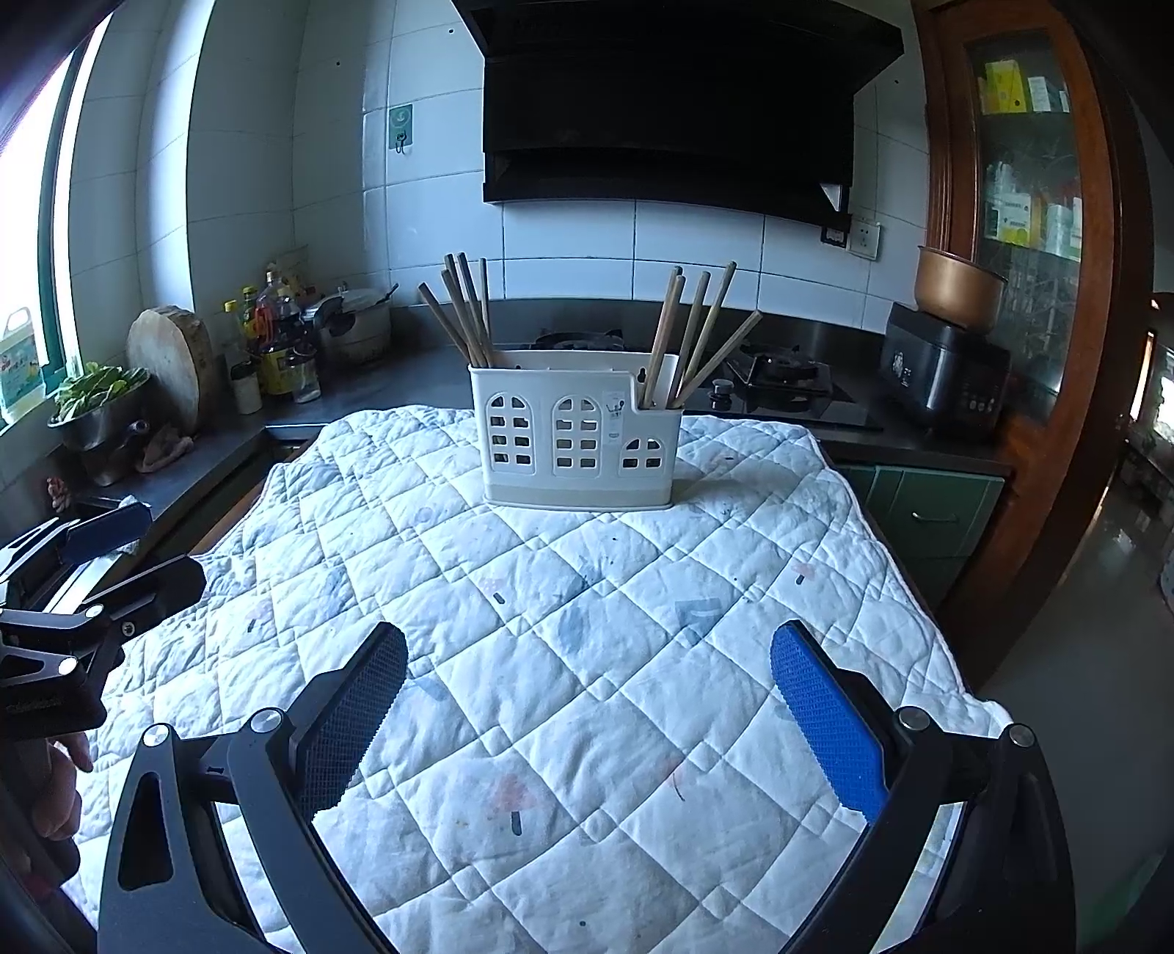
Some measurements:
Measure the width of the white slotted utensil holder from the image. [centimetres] 18.7 centimetres
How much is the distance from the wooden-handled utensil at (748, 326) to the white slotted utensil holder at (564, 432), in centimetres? 18.5 centimetres
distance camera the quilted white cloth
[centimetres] 26.8 centimetres
